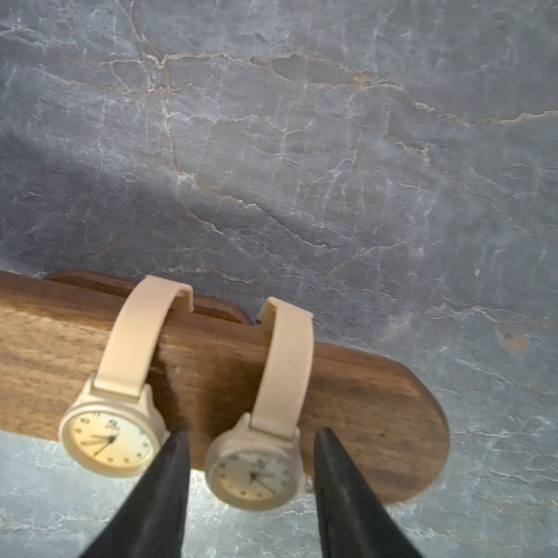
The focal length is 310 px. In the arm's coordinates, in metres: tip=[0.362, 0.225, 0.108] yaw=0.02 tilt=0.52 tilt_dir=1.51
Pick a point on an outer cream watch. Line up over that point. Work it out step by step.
Outer cream watch: pixel (255, 477)
Spot straight below the gripper: (251, 449)
Gap right in the picture ≈ 0.002 m
Gap up in the picture ≈ -0.010 m
Picture right, in the arm's axes = (cos(yaw), sin(yaw)) = (cos(0.02), sin(0.02)) = (1.000, 0.020)
Picture up, in the arm's axes = (-sin(yaw), cos(yaw)) = (-0.020, 1.000)
Move = gap right × picture right + gap up × picture up = 0.002 × (1.000, 0.020) + (-0.010) × (-0.020, 1.000) = (0.002, -0.010) m
Target = tip + move = (0.362, 0.225) + (0.002, -0.010) = (0.364, 0.215) m
Length of the move = √(0.002² + (-0.010)²) = 0.010 m
Lined up to begin with (within 0.02 m)? 0.010 < 0.02, so yes
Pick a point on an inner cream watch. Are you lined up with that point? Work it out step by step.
Inner cream watch: pixel (113, 442)
Spot straight below the gripper: (251, 449)
Gap right in the picture ≈ -0.043 m
Gap up in the picture ≈ 0.001 m
Picture right, in the arm's axes = (cos(yaw), sin(yaw)) = (cos(0.02), sin(0.02)) = (1.000, 0.020)
Picture up, in the arm's axes = (-sin(yaw), cos(yaw)) = (-0.020, 1.000)
Move = gap right × picture right + gap up × picture up = -0.043 × (1.000, 0.020) + 0.001 × (-0.020, 1.000) = (-0.043, 0.000) m
Target = tip + move = (0.362, 0.225) + (-0.043, 0.000) = (0.319, 0.225) m
Length of the move = √((-0.043)² + 0.000²) = 0.043 m
Lined up (within 0.02 m)? 0.043 ≥ 0.02, so no
